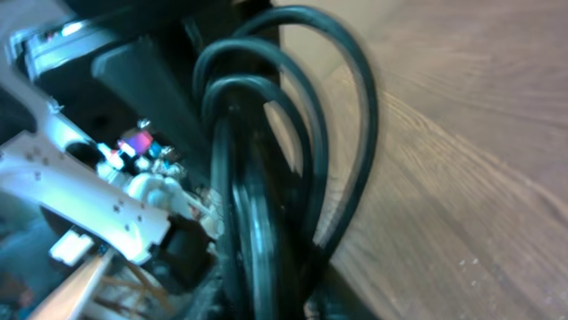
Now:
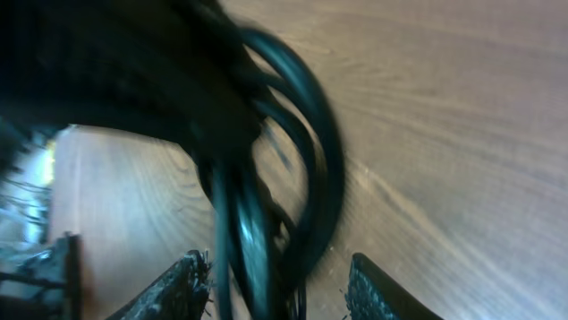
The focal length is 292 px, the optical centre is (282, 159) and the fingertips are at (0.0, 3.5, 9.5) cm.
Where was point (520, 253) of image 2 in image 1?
out of view
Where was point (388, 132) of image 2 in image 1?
[562, 137]
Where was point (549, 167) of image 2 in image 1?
out of view
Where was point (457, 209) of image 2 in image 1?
out of view
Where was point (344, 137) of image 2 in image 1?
[501, 147]
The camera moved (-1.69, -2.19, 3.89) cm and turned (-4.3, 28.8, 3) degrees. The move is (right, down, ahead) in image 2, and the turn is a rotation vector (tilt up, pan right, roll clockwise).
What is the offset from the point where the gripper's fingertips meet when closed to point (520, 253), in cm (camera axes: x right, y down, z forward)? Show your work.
In image 1: out of view, so can't triangulate
Estimated depth ≈ 21.1 cm
Right of the camera ≈ 17.5 cm
Down from the camera ≈ 6.8 cm
From the fingertips = (right, down, depth) − fingertips = (17.5, 6.8, 21.1) − (0.0, 3.5, 9.5) = (17.5, 3.3, 11.6) cm
Between the fingers? no
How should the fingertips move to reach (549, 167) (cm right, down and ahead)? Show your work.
In image 1: out of view, so can't triangulate
Estimated depth ≈ 23.5 cm
Right of the camera ≈ 21.8 cm
Down from the camera ≈ 0.6 cm
From the fingertips = (right, down, depth) − fingertips = (21.8, 0.6, 23.5) − (0.0, 3.5, 9.5) = (21.8, -2.9, 14.0) cm
Between the fingers? no
